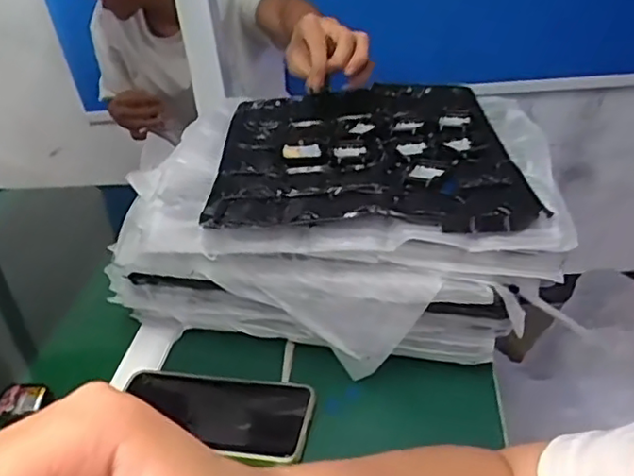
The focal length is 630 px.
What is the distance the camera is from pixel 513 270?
463 mm

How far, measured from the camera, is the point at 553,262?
461mm

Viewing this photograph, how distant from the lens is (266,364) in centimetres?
56.1

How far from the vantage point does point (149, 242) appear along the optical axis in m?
0.499

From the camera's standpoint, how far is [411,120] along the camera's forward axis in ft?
1.928

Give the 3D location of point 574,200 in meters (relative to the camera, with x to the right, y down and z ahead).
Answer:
(0.521, -0.076, 1.279)

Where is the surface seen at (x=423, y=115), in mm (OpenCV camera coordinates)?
(101, -116, 600)

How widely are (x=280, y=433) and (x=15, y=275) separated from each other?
55.0 centimetres

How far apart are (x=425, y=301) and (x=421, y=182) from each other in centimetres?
9.3

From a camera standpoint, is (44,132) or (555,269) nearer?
(555,269)

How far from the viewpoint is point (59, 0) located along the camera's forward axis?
1025 millimetres

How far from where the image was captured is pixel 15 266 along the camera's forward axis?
3.034ft

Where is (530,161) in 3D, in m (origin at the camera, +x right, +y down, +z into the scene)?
(0.178, -0.063, 0.524)

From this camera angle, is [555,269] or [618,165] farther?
[618,165]

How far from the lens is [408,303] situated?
48.3 cm

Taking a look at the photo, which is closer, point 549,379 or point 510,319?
point 510,319

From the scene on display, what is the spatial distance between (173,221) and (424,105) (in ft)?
0.877

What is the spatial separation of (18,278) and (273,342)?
1.806ft

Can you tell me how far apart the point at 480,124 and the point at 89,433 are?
0.473 metres

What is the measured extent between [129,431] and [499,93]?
100.4cm

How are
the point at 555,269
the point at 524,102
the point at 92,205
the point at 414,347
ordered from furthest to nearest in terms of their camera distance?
the point at 524,102, the point at 92,205, the point at 414,347, the point at 555,269

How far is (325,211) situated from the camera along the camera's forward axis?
0.476 m

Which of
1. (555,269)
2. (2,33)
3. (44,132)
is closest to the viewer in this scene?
(555,269)
